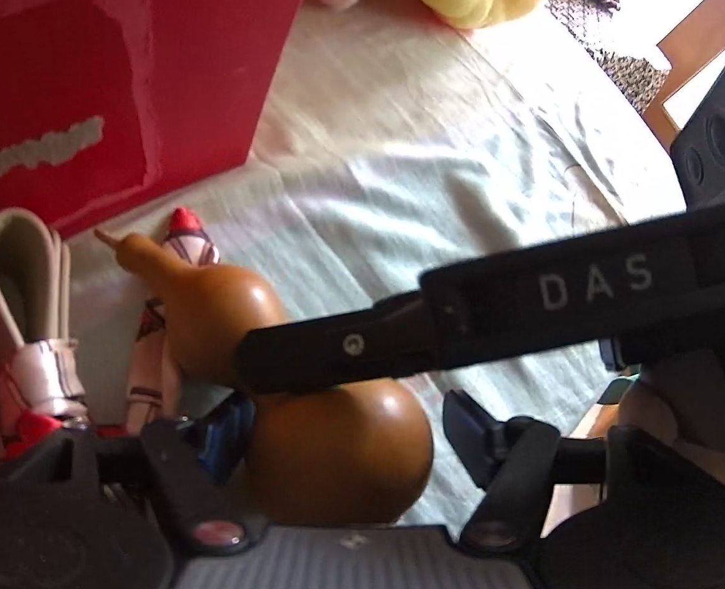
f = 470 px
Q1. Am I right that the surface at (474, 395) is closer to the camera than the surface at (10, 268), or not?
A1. no

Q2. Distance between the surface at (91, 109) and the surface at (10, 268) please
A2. 5.6cm

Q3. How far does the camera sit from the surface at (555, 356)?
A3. 22.8cm

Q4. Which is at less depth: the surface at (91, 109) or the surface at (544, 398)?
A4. the surface at (91, 109)

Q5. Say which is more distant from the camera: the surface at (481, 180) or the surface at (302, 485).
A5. the surface at (481, 180)

